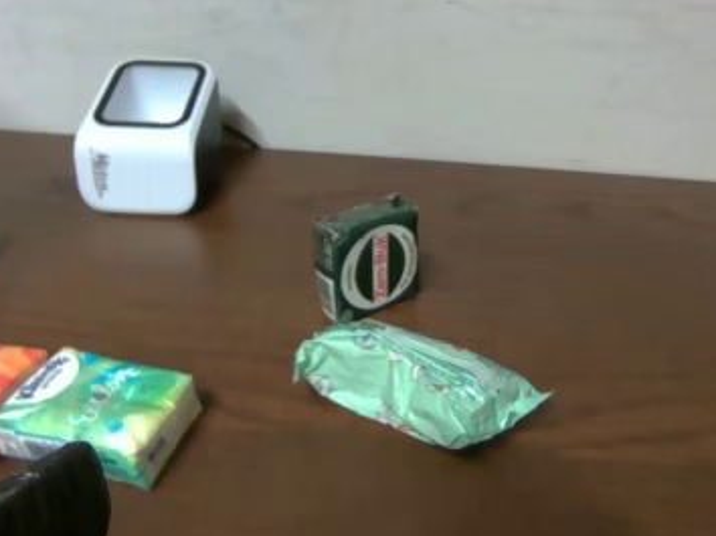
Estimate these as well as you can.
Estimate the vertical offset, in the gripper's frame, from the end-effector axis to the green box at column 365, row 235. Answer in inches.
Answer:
2.8 in down
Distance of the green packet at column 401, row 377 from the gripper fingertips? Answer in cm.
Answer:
21.6 cm
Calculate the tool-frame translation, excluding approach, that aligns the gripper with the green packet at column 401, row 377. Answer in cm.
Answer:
1.4 cm left; 10.8 cm down
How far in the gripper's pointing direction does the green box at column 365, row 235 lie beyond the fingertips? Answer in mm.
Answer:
271 mm
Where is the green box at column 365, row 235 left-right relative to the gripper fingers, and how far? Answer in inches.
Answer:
1.5 in left
